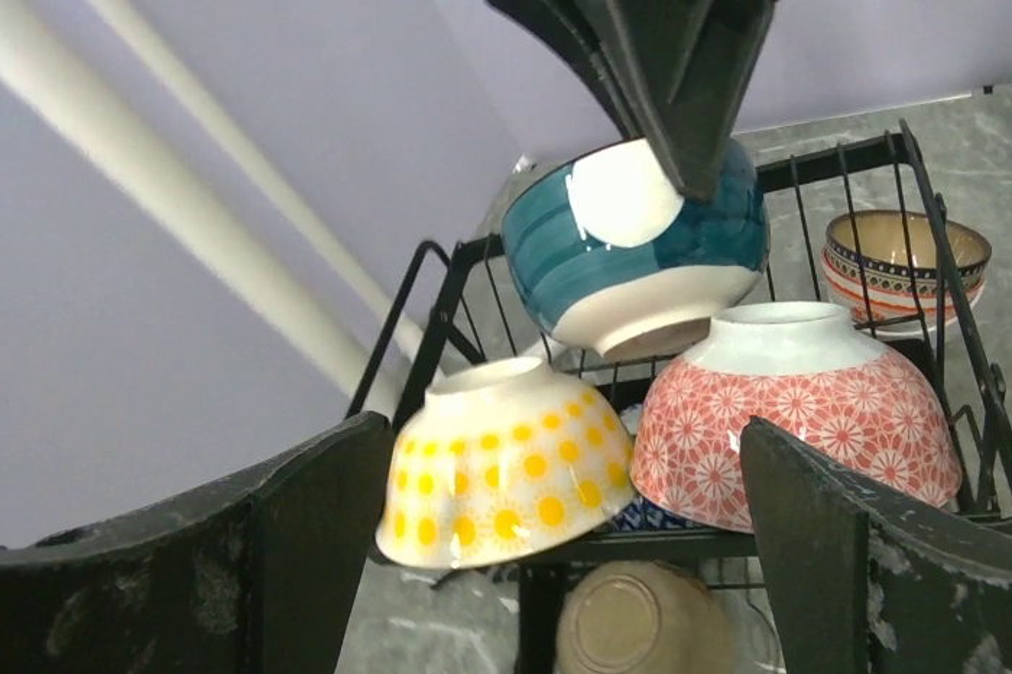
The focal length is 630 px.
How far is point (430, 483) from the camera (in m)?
0.230
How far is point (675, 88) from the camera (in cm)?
21.8
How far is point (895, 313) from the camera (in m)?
0.438
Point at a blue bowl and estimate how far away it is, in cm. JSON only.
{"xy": [633, 259], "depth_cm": 22.1}
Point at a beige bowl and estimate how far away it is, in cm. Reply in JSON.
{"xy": [642, 642], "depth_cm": 36.3}
